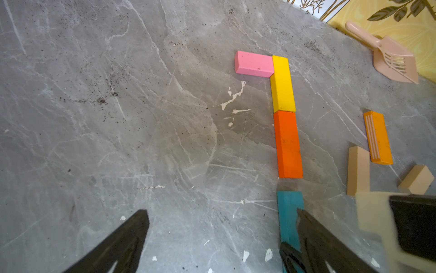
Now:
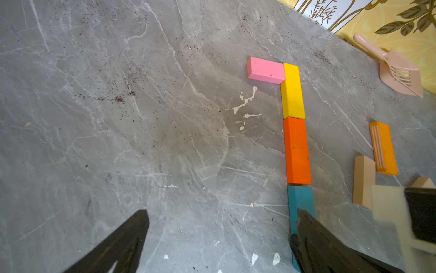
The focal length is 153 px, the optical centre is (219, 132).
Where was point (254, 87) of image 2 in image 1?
[242, 82]
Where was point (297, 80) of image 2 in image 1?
[287, 73]
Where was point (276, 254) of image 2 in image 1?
[269, 250]
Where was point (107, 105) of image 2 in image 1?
[89, 107]
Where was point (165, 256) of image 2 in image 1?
[154, 258]
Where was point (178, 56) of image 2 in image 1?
[162, 53]
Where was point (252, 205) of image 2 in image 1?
[242, 201]
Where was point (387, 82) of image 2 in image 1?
[381, 70]
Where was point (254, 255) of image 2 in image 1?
[245, 252]
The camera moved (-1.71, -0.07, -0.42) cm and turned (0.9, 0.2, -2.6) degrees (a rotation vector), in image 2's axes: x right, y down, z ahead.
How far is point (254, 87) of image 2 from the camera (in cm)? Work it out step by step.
Same point in image 1: (242, 82)
Lens distortion: small
With the camera's turn undone = (242, 82) rotated by (-0.9, -0.2, 2.6) degrees = (244, 86)
Shift in x = 244 - 254 = -10 px
Pixels from centre = 244 - 219 = 25 px
Depth = (focal length × move right - pixels from centre × move ahead) / shift = (153 × (-1.71) - 25 × (-0.42)) / (-10) = (-261.63 - (-10.5)) / (-10) = -251.13 / (-10) = 25.1 cm
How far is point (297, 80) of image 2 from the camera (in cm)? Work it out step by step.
Same point in image 1: (287, 73)
Lens distortion: small
With the camera's turn undone = (287, 73) rotated by (-0.9, -0.2, 2.6) degrees = (289, 79)
Shift in x = 289 - 297 = -8 px, too small to triangulate
Depth ≈ 25.3 cm
